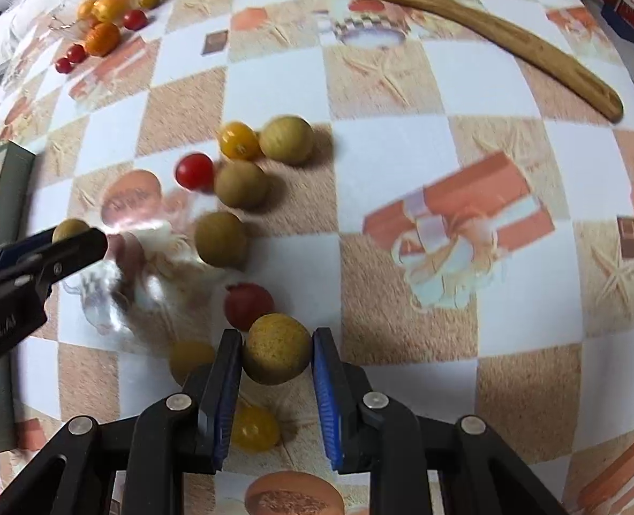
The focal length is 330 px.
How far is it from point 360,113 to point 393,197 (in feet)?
0.172

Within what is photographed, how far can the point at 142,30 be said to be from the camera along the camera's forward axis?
0.223 metres

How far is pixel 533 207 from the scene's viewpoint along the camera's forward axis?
14.6cm

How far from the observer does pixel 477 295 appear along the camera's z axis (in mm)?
144

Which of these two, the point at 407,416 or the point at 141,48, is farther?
the point at 141,48

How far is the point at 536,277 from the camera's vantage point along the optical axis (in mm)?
140

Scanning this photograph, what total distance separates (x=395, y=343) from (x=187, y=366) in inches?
3.79

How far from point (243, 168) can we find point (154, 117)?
10.2 cm

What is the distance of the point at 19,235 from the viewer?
203 millimetres

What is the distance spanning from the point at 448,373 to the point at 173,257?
156 millimetres

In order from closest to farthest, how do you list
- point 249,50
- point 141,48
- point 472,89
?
point 472,89 → point 249,50 → point 141,48

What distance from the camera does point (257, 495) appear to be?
13.9 centimetres

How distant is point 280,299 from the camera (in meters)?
0.158

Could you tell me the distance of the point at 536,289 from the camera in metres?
0.139

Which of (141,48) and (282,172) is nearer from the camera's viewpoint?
(282,172)

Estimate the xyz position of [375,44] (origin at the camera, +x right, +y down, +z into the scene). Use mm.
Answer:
(42, -136, 178)

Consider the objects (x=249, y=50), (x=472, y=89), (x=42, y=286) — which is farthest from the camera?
(x=249, y=50)

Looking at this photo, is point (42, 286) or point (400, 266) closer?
point (42, 286)

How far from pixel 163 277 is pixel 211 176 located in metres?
0.062

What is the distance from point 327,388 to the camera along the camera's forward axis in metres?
0.083

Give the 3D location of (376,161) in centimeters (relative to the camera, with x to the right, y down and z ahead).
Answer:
(3.1, -4.9, 16.4)

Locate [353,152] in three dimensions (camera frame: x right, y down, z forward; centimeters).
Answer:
(2.0, -5.5, 16.6)

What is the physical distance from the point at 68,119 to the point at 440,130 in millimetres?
302
